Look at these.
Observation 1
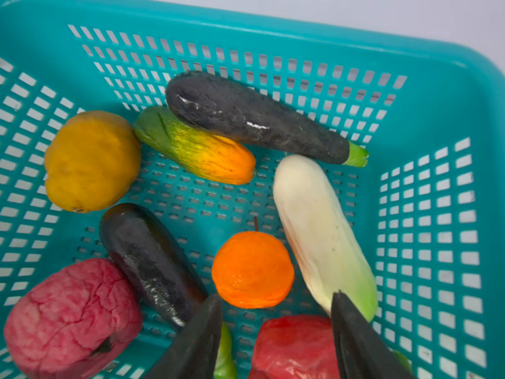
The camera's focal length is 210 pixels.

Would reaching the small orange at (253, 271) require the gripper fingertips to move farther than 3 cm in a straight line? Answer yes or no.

Yes.

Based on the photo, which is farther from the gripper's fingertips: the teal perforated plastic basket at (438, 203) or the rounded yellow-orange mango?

The rounded yellow-orange mango.

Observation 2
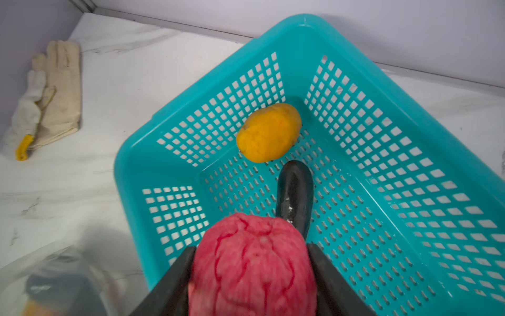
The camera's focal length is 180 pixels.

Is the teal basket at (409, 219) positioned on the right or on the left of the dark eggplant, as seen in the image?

Right.

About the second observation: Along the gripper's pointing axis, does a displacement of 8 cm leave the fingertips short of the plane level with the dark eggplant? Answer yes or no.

Yes.

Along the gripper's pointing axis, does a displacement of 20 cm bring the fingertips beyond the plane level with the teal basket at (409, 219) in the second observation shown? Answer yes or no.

Yes.

